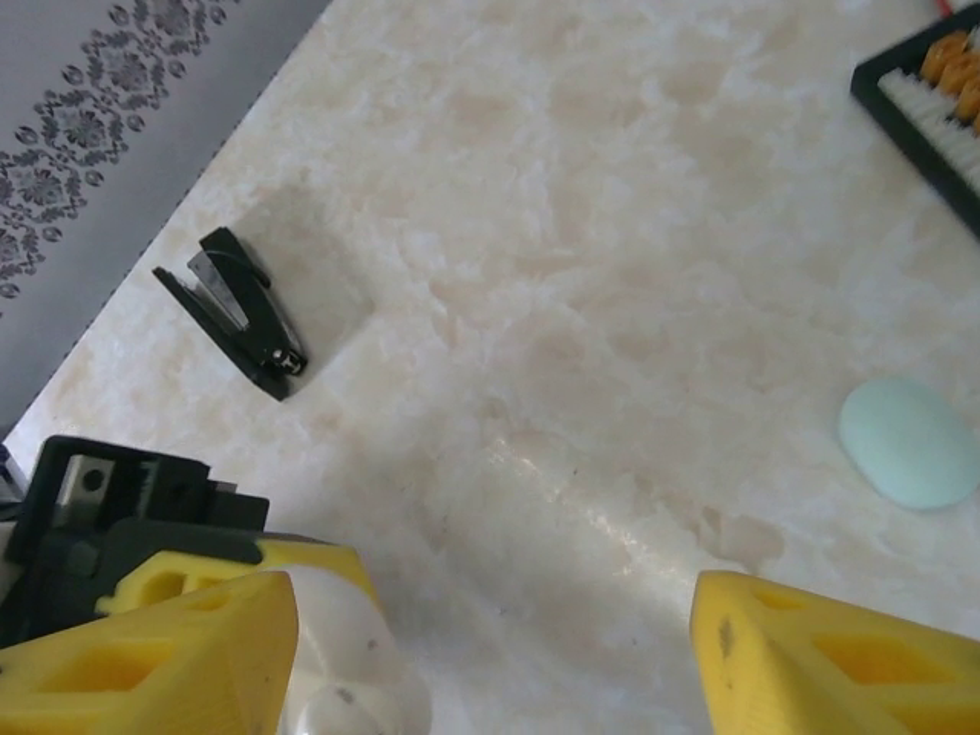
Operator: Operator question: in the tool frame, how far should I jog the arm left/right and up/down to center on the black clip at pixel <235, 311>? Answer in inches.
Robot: left: 7.1; down: 2.9
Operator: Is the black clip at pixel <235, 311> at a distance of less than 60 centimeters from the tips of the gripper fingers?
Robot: yes
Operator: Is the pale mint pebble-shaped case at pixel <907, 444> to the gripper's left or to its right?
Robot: right
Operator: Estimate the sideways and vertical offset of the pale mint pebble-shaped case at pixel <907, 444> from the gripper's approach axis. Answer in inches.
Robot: right: 7.0; down: 2.6
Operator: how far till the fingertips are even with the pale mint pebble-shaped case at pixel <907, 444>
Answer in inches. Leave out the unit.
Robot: 5.8
